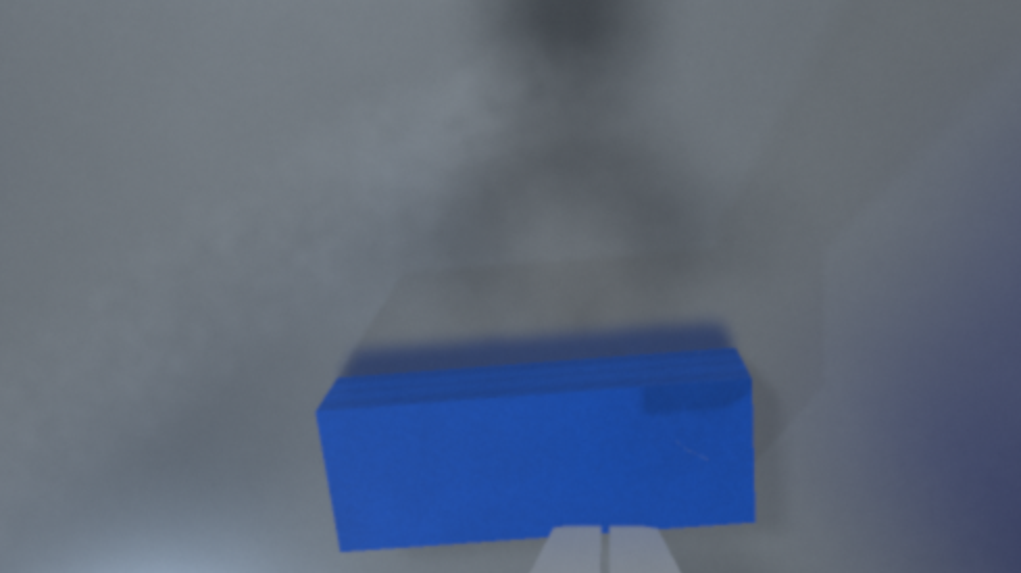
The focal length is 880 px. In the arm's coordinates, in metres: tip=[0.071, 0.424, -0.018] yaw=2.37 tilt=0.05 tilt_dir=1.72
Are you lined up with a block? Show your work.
Block: pixel (538, 449)
Going straight down, the gripper lands at: (602, 496)
Error right in the picture: about -0.009 m
Error up in the picture: about 0.008 m
Picture right, in the arm's axes = (cos(yaw), sin(yaw)) = (cos(2.37), sin(2.37)) = (-0.717, 0.697)
Picture up, in the arm's axes = (-sin(yaw), cos(yaw)) = (-0.697, -0.717)
Move = error right * picture right + error up * picture up = -0.009 * (-0.717, 0.697) + 0.008 * (-0.697, -0.717) = (0.001, -0.012) m
Target = tip + move = (0.071, 0.424) + (0.001, -0.012) = (0.072, 0.412) m
Length of the move = sqrt(0.001^2 + (-0.012)^2) = 0.012 m
Lined up (within 0.02 m)? 0.012 < 0.02, so yes
